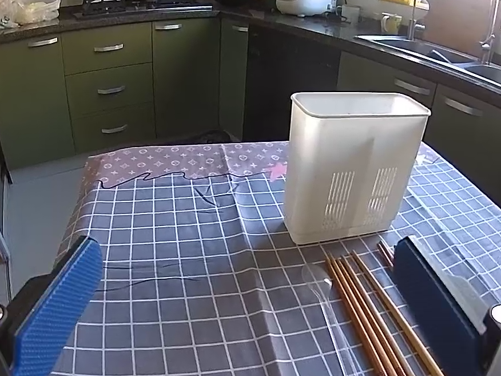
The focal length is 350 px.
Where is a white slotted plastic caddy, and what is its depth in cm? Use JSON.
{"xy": [352, 148], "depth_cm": 32.3}
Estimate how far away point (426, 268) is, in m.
0.085
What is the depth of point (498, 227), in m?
0.394
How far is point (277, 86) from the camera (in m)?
1.571
